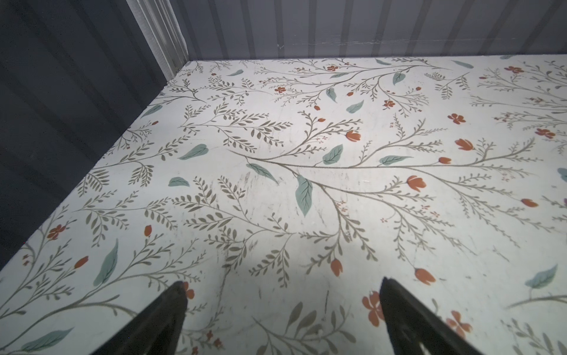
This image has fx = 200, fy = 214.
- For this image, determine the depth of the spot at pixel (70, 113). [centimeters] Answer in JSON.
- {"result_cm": 24.6}
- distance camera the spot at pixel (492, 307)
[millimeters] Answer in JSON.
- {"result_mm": 118}
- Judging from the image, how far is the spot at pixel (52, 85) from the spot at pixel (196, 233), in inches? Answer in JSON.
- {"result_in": 9.9}
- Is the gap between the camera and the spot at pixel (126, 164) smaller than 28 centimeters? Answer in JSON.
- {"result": true}
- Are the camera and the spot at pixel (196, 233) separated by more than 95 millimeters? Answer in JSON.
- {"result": true}
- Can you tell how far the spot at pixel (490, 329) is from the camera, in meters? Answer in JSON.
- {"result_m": 0.112}
